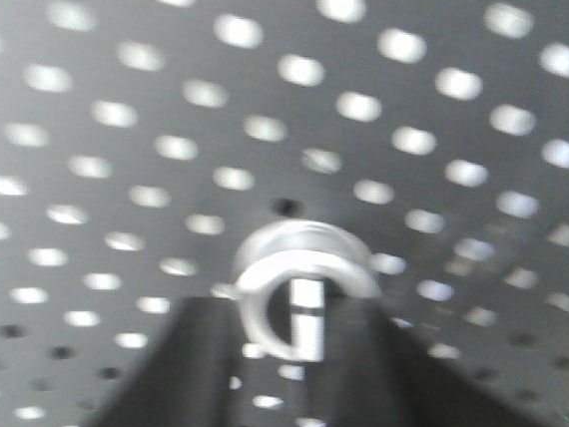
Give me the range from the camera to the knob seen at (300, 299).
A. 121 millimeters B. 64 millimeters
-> A
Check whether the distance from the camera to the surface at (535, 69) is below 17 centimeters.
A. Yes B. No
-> A
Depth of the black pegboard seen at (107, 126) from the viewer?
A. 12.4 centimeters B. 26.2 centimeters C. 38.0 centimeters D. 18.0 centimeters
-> A
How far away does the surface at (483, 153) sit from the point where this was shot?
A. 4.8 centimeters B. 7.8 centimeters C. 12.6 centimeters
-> C
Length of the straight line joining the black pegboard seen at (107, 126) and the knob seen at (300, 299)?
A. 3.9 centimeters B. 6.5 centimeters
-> B
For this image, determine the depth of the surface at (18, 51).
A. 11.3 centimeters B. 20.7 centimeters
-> A
